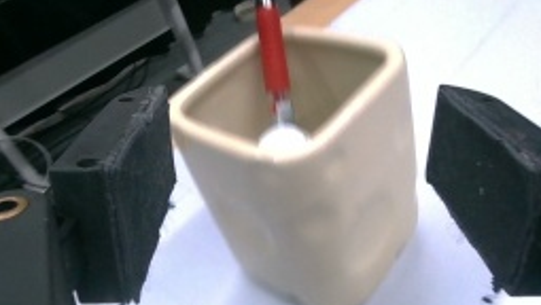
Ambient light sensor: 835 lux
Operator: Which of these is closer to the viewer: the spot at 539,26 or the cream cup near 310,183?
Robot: The cream cup near 310,183.
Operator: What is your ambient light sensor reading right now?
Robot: 835 lux
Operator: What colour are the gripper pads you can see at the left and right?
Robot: Black
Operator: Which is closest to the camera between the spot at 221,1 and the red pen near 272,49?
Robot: The red pen near 272,49.
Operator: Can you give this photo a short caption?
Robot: A robot gripper's dark jaws sit on either side of a squarish container with a slim object in it.
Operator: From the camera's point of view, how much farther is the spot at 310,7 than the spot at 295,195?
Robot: 37.5 cm.
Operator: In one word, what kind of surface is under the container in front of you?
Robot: Table
